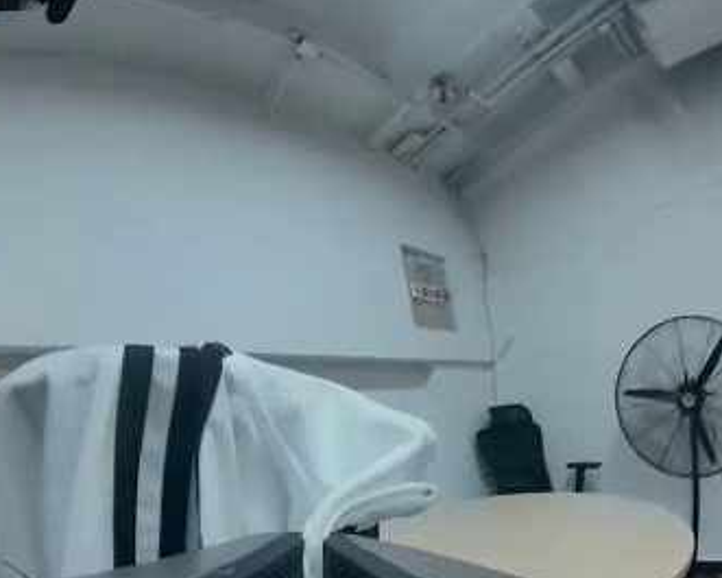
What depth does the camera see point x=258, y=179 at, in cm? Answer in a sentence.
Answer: Point x=258, y=179 appears at a camera distance of 169.5 cm.
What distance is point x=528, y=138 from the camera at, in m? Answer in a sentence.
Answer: Along the camera's viewing axis, point x=528, y=138 is 2.476 m out.
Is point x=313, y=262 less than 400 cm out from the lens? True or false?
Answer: true
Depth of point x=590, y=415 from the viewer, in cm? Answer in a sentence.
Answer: In camera coordinates, point x=590, y=415 has a depth of 179.5 cm.
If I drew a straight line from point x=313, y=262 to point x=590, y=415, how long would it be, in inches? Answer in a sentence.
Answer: The Euclidean distance from point x=313, y=262 to point x=590, y=415 measures 75.4 in.
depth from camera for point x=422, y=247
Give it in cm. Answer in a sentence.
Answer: In camera coordinates, point x=422, y=247 has a depth of 230.3 cm.
